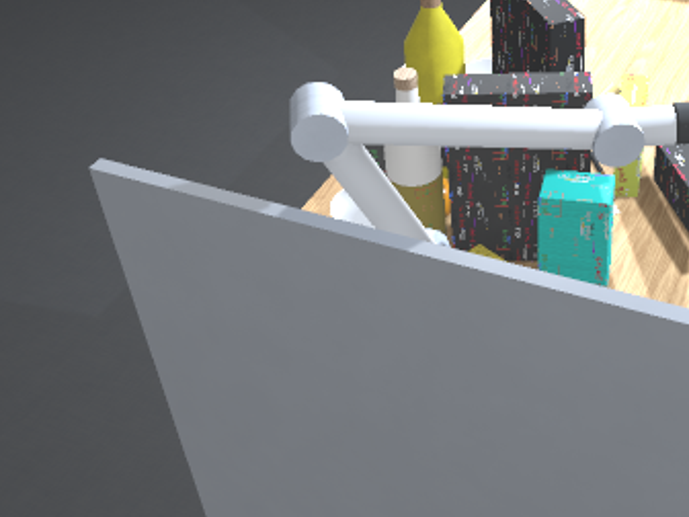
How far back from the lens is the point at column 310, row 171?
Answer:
2.94 meters
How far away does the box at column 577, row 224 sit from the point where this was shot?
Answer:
1.33 meters
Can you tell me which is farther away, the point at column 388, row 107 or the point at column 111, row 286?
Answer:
The point at column 111, row 286
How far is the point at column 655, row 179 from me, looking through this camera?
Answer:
1.58 meters
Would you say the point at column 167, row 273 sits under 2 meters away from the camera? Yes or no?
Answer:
Yes
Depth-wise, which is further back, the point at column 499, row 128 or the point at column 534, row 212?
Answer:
The point at column 534, row 212
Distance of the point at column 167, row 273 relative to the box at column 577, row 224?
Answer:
0.51 meters
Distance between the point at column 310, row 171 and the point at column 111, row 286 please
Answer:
0.63 meters
